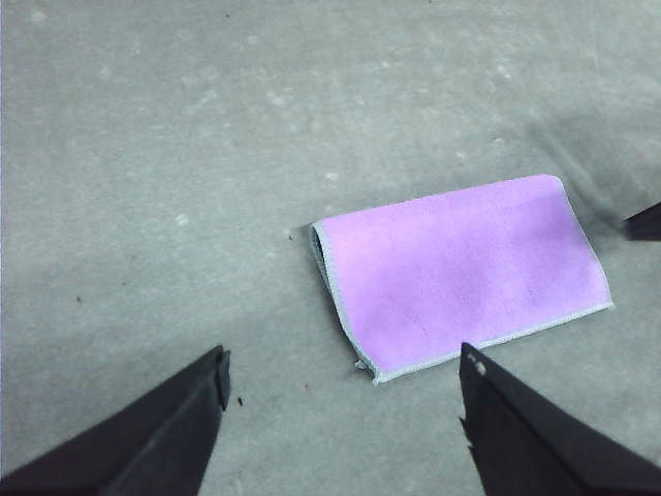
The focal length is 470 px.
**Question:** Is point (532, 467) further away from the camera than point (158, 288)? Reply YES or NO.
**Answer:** NO

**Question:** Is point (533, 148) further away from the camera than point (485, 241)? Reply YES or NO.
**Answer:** YES

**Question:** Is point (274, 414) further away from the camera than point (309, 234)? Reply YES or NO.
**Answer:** NO

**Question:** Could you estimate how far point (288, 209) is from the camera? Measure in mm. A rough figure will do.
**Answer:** 373 mm

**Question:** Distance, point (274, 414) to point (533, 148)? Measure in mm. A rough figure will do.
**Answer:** 349 mm

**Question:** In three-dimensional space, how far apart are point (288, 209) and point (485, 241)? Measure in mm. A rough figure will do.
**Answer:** 163 mm

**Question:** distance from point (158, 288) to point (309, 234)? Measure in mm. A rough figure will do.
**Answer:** 116 mm

